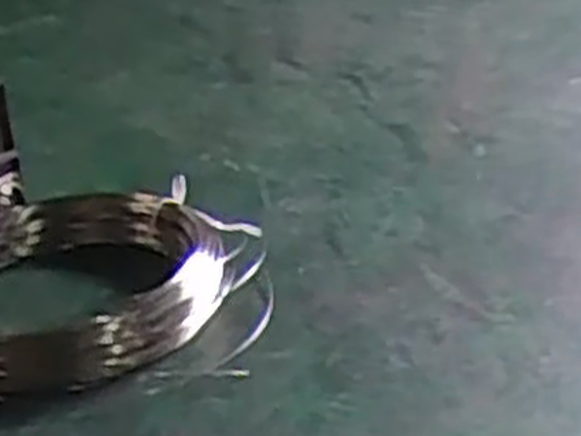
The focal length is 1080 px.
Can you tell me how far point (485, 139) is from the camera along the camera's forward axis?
174.1cm

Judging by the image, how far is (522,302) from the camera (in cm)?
126.5

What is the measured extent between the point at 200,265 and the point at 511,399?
0.463 metres

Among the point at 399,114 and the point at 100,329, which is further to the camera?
the point at 399,114

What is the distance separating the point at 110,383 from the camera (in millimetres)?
1169

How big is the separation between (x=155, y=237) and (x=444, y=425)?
1.749 feet

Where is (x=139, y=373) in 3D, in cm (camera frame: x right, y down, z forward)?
(-16.5, 17.0, 118.4)

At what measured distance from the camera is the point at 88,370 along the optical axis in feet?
3.905

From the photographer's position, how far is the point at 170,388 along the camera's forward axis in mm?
1151

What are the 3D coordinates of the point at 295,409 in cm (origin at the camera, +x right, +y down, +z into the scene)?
(0.5, 19.6, 110.9)

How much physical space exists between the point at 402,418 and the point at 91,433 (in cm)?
31.5

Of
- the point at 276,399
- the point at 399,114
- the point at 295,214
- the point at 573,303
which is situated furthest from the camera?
the point at 399,114

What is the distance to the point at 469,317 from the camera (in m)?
1.236

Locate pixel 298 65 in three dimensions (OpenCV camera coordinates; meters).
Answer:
(0.015, -0.299, 2.124)

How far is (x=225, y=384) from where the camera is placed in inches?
45.22

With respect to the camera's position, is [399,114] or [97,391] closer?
[97,391]

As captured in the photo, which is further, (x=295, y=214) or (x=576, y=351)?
(x=295, y=214)

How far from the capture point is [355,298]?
130.9 cm

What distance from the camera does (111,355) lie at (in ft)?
3.950

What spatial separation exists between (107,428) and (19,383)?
0.134 metres

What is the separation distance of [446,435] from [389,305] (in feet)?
0.871

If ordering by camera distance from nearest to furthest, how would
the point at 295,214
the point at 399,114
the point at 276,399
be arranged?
the point at 276,399
the point at 295,214
the point at 399,114

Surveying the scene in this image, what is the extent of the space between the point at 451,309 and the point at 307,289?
0.600ft
